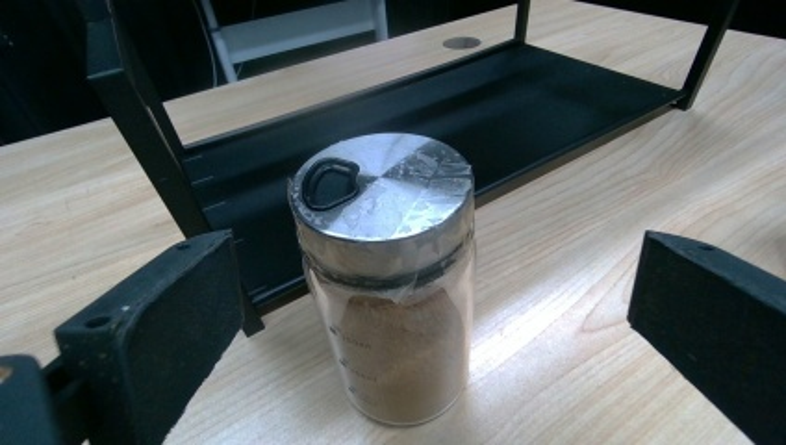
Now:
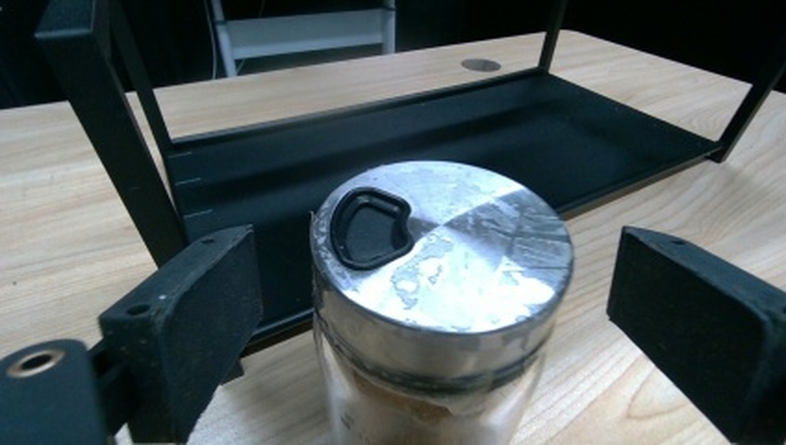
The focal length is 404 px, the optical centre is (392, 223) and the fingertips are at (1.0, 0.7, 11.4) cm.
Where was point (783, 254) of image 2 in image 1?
[734, 186]
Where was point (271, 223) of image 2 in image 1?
[278, 208]
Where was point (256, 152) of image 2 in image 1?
[259, 148]
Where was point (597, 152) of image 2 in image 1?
[566, 114]
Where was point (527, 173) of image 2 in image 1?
[500, 140]
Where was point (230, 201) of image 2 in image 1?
[241, 192]
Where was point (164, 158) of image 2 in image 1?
[180, 163]
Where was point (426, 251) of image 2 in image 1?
[367, 194]
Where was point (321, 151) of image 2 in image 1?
[316, 140]
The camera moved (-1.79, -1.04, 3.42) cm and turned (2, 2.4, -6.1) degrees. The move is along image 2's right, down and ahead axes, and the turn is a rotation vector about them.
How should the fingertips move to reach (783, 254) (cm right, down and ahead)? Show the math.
Same point in image 1: (734, 186)
Lens distortion: small
With the camera's turn undone = (734, 186) rotated by (-2, -2.4, 6.1) degrees = (707, 236)
Shift in x = 707 - 783 = -76 px
Pixels from centre = 707 - 392 = 315 px
Depth = (focal length · move right - pixels from centre · move ahead) / shift = (404 · (-1.79) - 315 · 3.42) / (-76) = (-723.16 - 1077.3) / (-76) = -1800.46 / (-76) = 23.7 cm
Right of the camera ≈ 23.1 cm
Down from the camera ≈ 1.9 cm
Offset = (right, down, depth) - fingertips = (23.1, 1.9, 23.7) - (1.0, 0.7, 11.4) = (22.1, 1.2, 12.3) cm
Between the fingers? no
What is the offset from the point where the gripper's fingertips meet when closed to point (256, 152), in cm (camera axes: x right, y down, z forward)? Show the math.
Same point in image 1: (259, 148)
Lens distortion: small
With the camera's turn undone = (259, 148) rotated by (-2, -2.4, 6.1) degrees = (249, 147)
Shift in x = 249 - 256 = -7 px, too small to triangulate
Estimated depth ≈ 28.3 cm
Right of the camera = (x - centre x) · depth / focal length = (256 - 392) · 28.3 / 404 = -9.5 cm
Down from the camera = (y - centre y) · depth / focal length = (152 - 223) · 28.3 / 404 = -5.0 cm
Offset = (right, down, depth) - fingertips = (-9.5, -5.0, 28.3) - (1.0, 0.7, 11.4) = (-10.5, -5.7, 16.9) cm
Between the fingers? no
